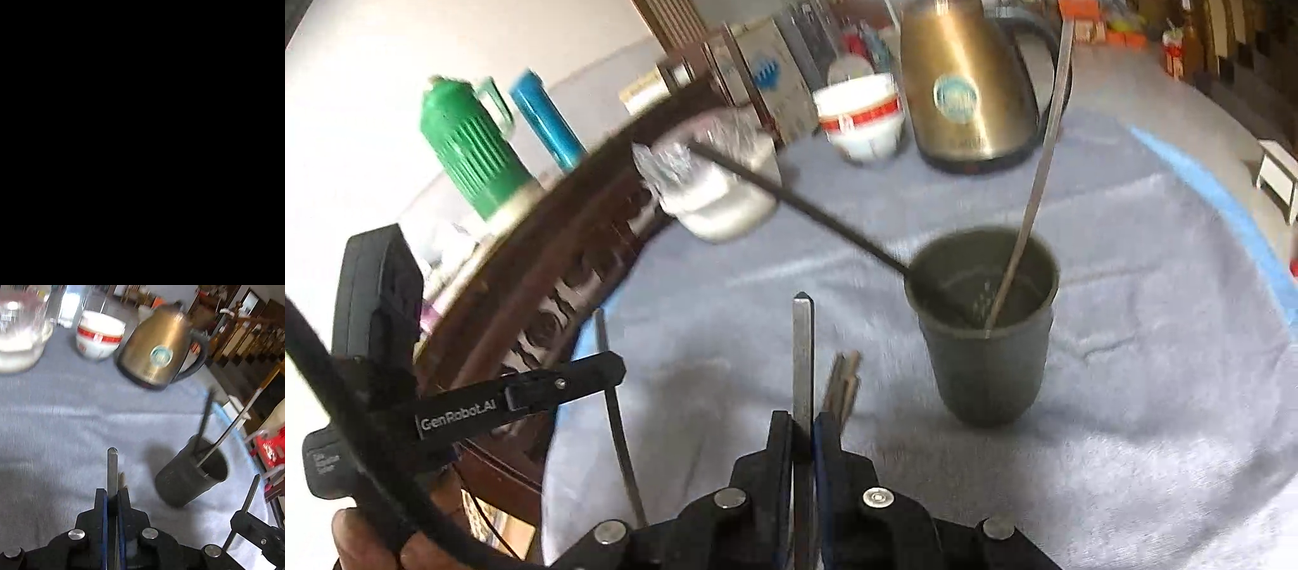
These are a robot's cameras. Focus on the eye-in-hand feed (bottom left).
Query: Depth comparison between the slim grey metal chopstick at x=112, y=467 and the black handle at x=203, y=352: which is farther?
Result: The black handle.
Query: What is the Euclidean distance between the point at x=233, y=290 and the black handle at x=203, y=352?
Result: 539.2 cm.
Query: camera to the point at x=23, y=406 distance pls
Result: 31.3 cm.
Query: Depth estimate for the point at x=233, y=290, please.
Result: 406.1 cm.
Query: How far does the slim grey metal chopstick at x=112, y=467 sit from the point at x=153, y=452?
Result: 25.4 cm.
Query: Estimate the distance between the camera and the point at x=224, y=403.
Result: 235.9 cm.
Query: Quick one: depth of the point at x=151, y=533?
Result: 7.7 cm.
